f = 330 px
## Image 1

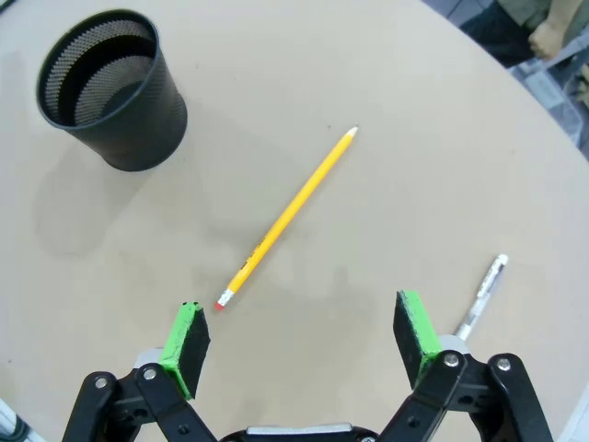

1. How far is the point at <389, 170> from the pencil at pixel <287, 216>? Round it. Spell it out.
four inches
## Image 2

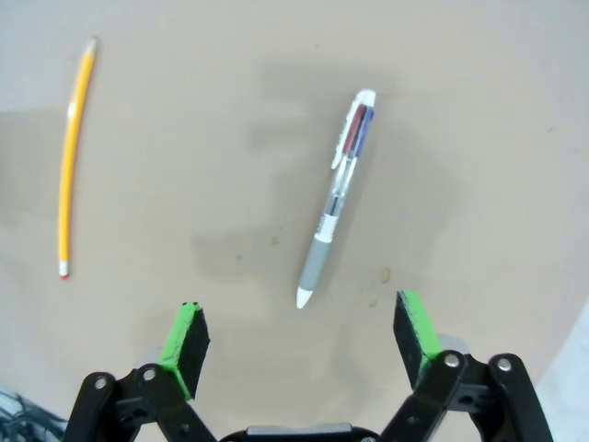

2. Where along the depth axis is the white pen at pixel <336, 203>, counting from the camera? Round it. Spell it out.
eight inches
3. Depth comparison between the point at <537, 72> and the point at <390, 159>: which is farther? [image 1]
the point at <537, 72>
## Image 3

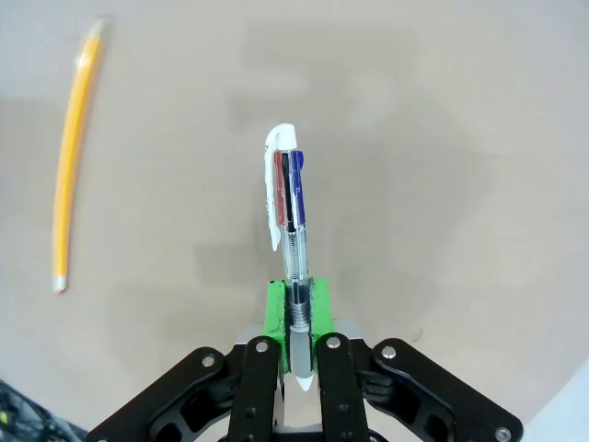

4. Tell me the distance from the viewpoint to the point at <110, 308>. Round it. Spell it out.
eight inches
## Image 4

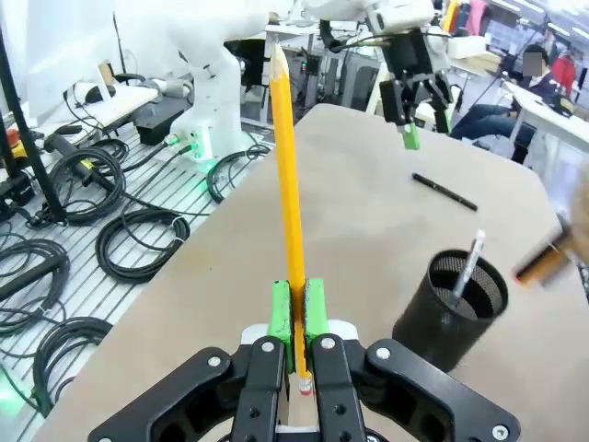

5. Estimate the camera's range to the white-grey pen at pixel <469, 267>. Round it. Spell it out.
eleven inches
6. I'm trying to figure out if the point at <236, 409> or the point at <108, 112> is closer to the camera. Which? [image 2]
the point at <108, 112>
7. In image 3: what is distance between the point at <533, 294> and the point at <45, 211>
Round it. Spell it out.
thirteen inches
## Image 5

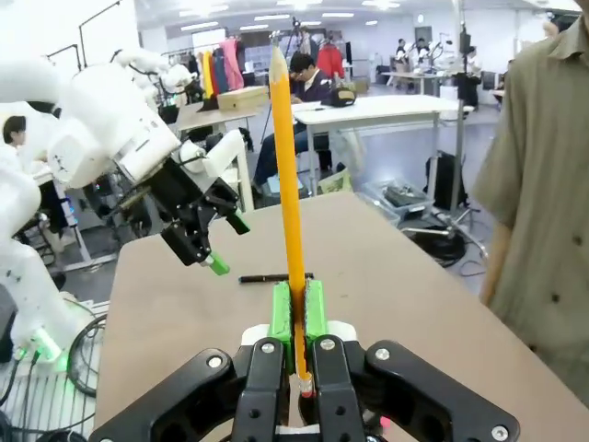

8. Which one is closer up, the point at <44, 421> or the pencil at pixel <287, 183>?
the pencil at pixel <287, 183>
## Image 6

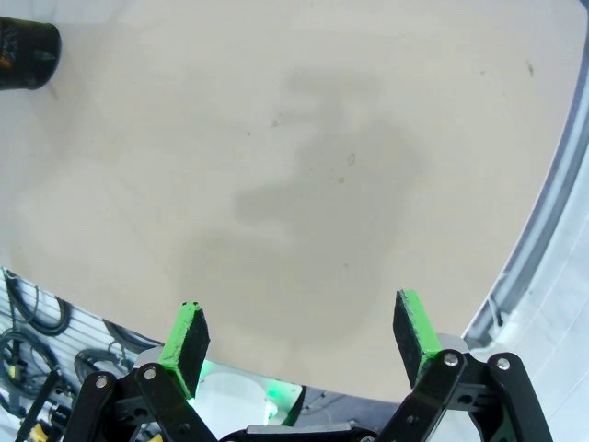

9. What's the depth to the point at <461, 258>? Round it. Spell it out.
fourteen inches
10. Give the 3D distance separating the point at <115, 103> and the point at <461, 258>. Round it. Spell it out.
sixteen inches
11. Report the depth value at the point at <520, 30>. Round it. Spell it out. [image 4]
one hundred thirty-one inches
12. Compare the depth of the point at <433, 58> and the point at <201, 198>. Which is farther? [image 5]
the point at <433, 58>
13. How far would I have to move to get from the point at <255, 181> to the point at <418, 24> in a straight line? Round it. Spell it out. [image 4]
thirteen inches
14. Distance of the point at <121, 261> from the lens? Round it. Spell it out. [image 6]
fourteen inches
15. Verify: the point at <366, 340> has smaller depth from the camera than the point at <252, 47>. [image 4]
yes
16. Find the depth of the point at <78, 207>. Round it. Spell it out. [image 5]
ninety-four inches
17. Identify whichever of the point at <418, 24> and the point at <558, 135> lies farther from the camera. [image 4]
the point at <558, 135>
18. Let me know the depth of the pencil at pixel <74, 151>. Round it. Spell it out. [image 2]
eight inches
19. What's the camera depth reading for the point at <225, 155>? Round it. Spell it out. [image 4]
thirty inches
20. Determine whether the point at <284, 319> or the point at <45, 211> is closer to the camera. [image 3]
the point at <284, 319>
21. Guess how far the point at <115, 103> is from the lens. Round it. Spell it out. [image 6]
eleven inches
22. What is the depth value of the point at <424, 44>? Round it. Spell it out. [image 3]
five inches
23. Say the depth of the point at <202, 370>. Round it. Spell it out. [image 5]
three inches
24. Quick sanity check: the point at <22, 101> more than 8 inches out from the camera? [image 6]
yes
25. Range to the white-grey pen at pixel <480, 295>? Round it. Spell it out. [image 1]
eleven inches
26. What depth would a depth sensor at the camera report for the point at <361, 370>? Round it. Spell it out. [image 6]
sixteen inches
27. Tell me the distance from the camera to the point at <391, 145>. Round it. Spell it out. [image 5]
one hundred fifty-two inches
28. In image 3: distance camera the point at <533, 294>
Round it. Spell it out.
seven inches
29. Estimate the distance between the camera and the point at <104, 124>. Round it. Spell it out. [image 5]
fourteen inches
